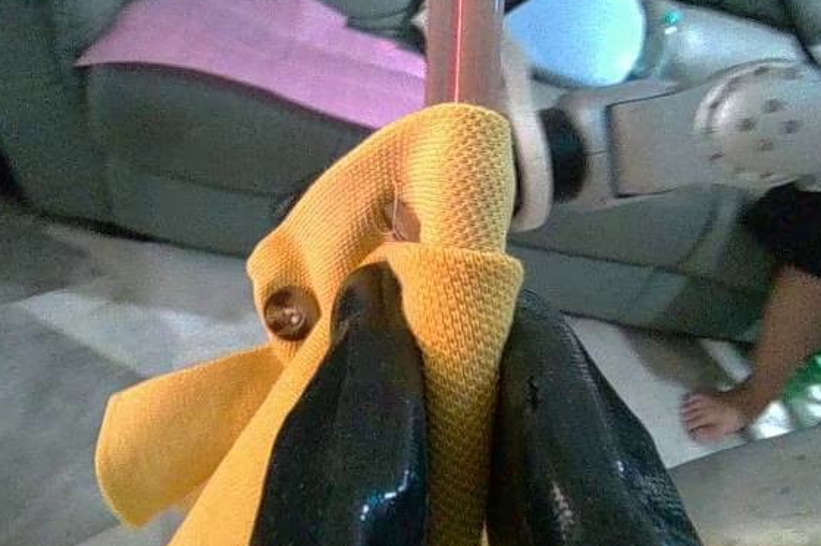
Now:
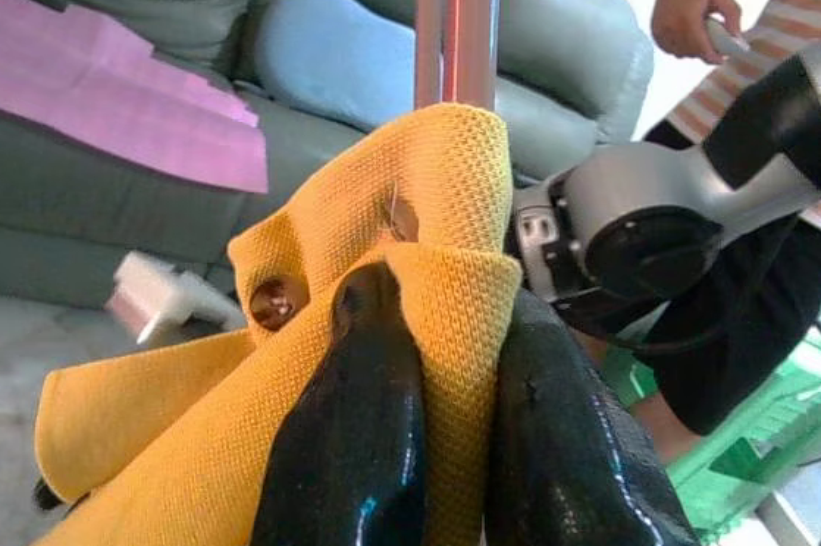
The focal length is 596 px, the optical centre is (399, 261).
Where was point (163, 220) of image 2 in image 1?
hidden
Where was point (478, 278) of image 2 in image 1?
moved
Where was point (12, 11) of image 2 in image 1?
[231, 1]
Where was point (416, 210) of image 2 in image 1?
moved
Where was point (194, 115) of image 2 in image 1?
[387, 77]
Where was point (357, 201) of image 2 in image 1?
moved
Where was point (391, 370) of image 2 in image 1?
on the gripper
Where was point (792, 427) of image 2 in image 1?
out of view
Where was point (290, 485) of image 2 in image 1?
on the gripper
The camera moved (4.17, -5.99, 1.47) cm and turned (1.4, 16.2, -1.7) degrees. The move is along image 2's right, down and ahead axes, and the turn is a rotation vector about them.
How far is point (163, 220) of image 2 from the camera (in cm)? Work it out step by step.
Match in image 1: hidden, so can't triangulate
Depth by eye ≈ 95.0 cm
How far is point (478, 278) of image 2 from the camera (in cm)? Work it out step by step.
Match in image 1: it moved, so can't triangulate
Depth by eye ≈ 7.2 cm
